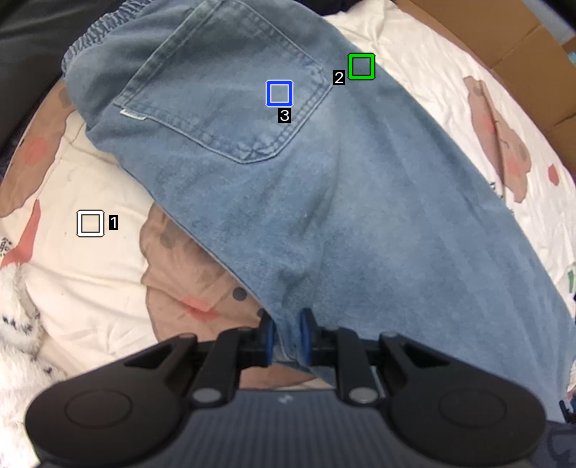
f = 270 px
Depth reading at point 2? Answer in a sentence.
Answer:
Point 2 sits about 23.0 cm away.
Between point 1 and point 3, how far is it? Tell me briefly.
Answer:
Close to 21.0 cm.
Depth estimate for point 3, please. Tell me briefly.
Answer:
About 21.1 cm.
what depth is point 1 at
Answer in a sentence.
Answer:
Its depth is about 19.2 cm.
